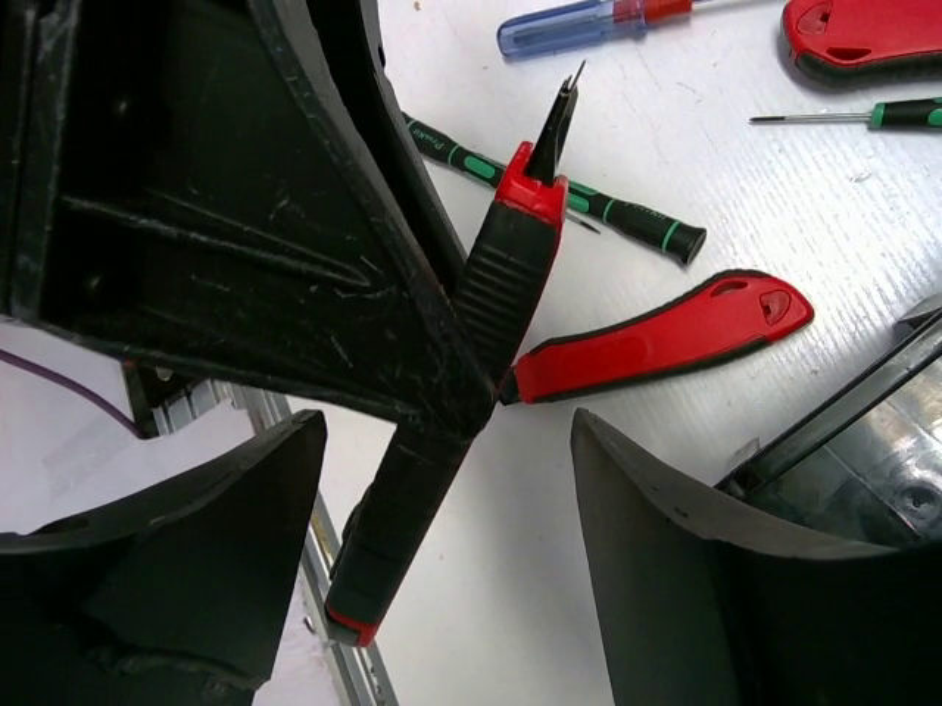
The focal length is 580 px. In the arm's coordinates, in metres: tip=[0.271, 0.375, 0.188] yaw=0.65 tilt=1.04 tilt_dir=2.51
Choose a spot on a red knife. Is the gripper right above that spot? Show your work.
Red knife: pixel (663, 339)
Going straight down, the gripper lands at: (447, 425)
Gap right in the picture ≈ 0.034 m
Gap up in the picture ≈ 0.038 m
Picture right, in the arm's axes = (cos(yaw), sin(yaw)) = (cos(0.65), sin(0.65)) = (0.796, 0.605)
Picture up, in the arm's axes = (-sin(yaw), cos(yaw)) = (-0.605, 0.796)
Move = gap right · picture right + gap up · picture up = 0.034 · (0.796, 0.605) + 0.038 · (-0.605, 0.796) = (0.004, 0.051) m
Target = tip + move = (0.271, 0.375) + (0.004, 0.051) = (0.275, 0.426) m
Distance to move = √(0.004² + 0.051²) = 0.051 m
Lined up (within 0.02 m)? 0.051 ≥ 0.02, so no
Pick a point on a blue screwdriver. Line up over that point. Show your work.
Blue screwdriver: pixel (568, 25)
Going straight down, the gripper lands at: (447, 425)
Gap right in the picture ≈ -0.009 m (measured in the arm's xy plane; from this camera angle, the point appears right of the landing spot)
Gap up in the picture ≈ 0.208 m
Picture right, in the arm's axes = (cos(yaw), sin(yaw)) = (cos(0.65), sin(0.65)) = (0.796, 0.605)
Picture up, in the arm's axes = (-sin(yaw), cos(yaw)) = (-0.605, 0.796)
Move = gap right · picture right + gap up · picture up = -0.009 · (0.796, 0.605) + 0.208 · (-0.605, 0.796) = (-0.133, 0.160) m
Target = tip + move = (0.271, 0.375) + (-0.133, 0.160) = (0.138, 0.535) m
Distance to move = √((-0.133)² + 0.160²) = 0.208 m
Lined up to begin with (within 0.02 m)? 0.208 ≥ 0.02, so no
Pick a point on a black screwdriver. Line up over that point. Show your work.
Black screwdriver: pixel (620, 214)
Going straight down, the gripper lands at: (447, 425)
Gap right in the picture ≈ 0.014 m
Gap up in the picture ≈ 0.103 m
Picture right, in the arm's axes = (cos(yaw), sin(yaw)) = (cos(0.65), sin(0.65)) = (0.796, 0.605)
Picture up, in the arm's axes = (-sin(yaw), cos(yaw)) = (-0.605, 0.796)
Move = gap right · picture right + gap up · picture up = 0.014 · (0.796, 0.605) + 0.103 · (-0.605, 0.796) = (-0.051, 0.090) m
Target = tip + move = (0.271, 0.375) + (-0.051, 0.090) = (0.220, 0.465) m
Distance to move = √((-0.051)² + 0.090²) = 0.103 m
Lined up to begin with (within 0.02 m)? 0.103 ≥ 0.02, so no
